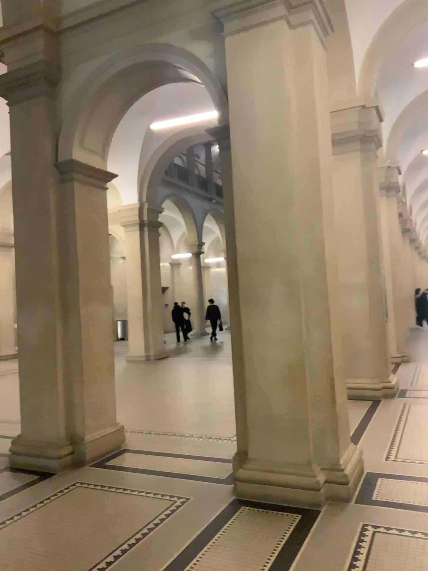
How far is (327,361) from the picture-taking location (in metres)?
3.94

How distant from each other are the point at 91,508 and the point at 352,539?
6.55 feet

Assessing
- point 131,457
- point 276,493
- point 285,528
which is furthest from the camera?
point 131,457

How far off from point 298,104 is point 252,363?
7.32 feet

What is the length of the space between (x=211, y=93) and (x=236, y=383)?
262 centimetres

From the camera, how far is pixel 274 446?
388cm

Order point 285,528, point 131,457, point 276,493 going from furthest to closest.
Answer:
point 131,457 > point 276,493 > point 285,528

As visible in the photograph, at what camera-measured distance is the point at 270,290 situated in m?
3.95

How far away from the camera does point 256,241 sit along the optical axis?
13.2 ft

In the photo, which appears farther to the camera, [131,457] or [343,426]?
[131,457]

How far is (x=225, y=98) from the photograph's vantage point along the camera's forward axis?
14.1ft

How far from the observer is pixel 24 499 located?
3.96m

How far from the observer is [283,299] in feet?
12.7

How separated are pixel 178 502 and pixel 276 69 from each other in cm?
365

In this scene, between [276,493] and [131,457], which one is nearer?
[276,493]

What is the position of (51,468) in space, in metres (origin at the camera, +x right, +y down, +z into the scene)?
(-1.55, 1.81, 4.57)

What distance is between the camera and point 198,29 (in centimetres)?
448

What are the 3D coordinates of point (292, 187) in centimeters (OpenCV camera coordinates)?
(65, -75, 390)

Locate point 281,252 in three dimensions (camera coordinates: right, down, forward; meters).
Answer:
(0.55, -0.22, 3.89)

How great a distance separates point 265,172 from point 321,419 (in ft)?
6.87

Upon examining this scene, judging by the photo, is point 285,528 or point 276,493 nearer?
point 285,528

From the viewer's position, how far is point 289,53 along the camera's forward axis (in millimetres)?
4051

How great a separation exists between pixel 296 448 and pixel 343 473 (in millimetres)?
476
